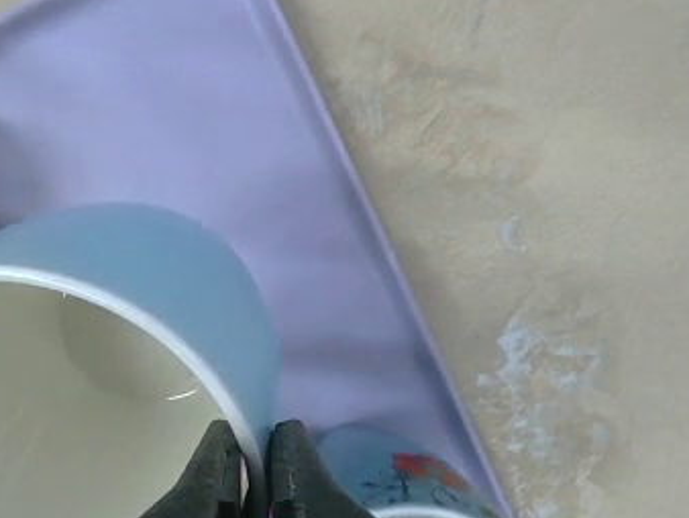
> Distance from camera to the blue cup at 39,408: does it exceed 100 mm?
Yes
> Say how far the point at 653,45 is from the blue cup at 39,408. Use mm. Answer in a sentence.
It's about 248 mm.
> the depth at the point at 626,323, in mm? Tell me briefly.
324 mm or so.
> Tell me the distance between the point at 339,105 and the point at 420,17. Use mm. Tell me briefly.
Around 41 mm, point to point.
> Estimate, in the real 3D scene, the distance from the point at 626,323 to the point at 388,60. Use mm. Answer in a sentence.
I'd say 137 mm.
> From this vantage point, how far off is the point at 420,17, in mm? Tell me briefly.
Close to 298 mm.
